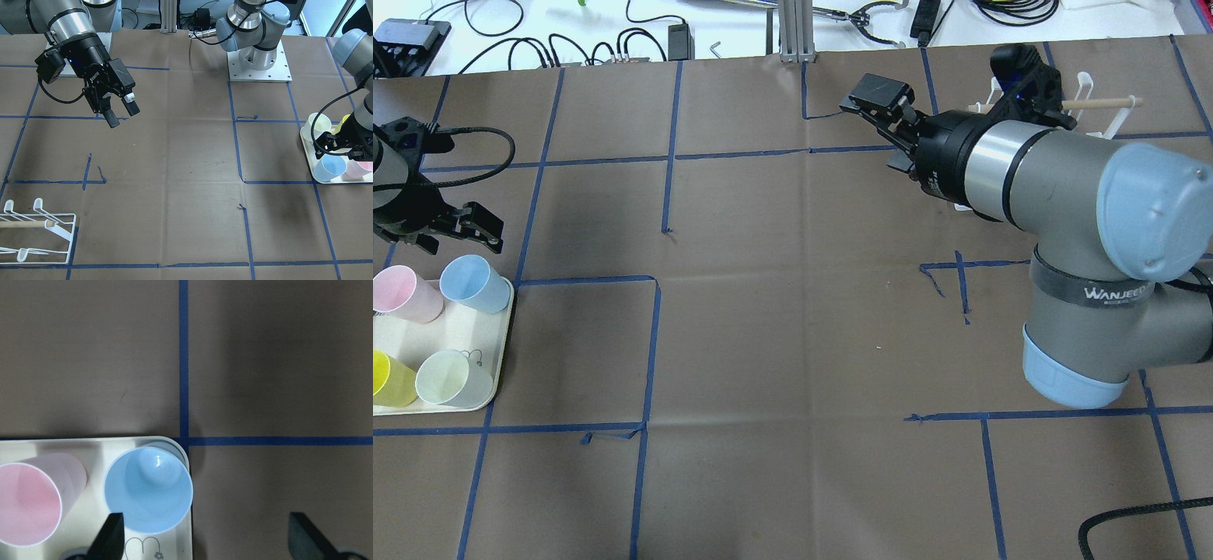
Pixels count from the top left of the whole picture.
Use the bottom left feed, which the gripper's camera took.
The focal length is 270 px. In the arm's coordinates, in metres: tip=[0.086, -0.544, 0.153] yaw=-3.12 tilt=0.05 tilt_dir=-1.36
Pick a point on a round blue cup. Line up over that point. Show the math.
Round blue cup: pixel (148, 490)
Going straight down, the gripper lands at: (200, 462)
Offset right in the picture ~ -0.060 m
Offset up in the picture ~ -0.029 m
Picture right, in the arm's axes = (cos(yaw), sin(yaw)) = (cos(-3.12), sin(-3.12)) = (-1.000, -0.022)
Picture up, in the arm's axes = (-sin(yaw), cos(yaw)) = (0.022, -1.000)
Move = offset right * picture right + offset up * picture up = -0.060 * (-1.000, -0.022) + (-0.029) * (0.022, -1.000) = (0.059, 0.030) m
Goal = tip + move = (0.086, -0.544) + (0.059, 0.030) = (0.145, -0.514) m
Length of the move = sqrt(0.059**2 + 0.030**2) = 0.066 m
Already lined up (within 0.02 m)? 0.066 >= 0.02, so no
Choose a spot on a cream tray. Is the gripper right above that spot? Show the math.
Cream tray: pixel (59, 445)
Going straight down, the gripper lands at: (200, 462)
Offset right in the picture ~ -0.164 m
Offset up in the picture ~ 0.023 m
Picture right, in the arm's axes = (cos(yaw), sin(yaw)) = (cos(-3.12), sin(-3.12)) = (-1.000, -0.022)
Picture up, in the arm's axes = (-sin(yaw), cos(yaw)) = (0.022, -1.000)
Move = offset right * picture right + offset up * picture up = -0.164 * (-1.000, -0.022) + 0.023 * (0.022, -1.000) = (0.165, -0.019) m
Goal = tip + move = (0.086, -0.544) + (0.165, -0.019) = (0.251, -0.563) m
Length of the move = sqrt(0.165**2 + (-0.019)**2) = 0.166 m
Lined up (within 0.02 m)? 0.166 >= 0.02, so no
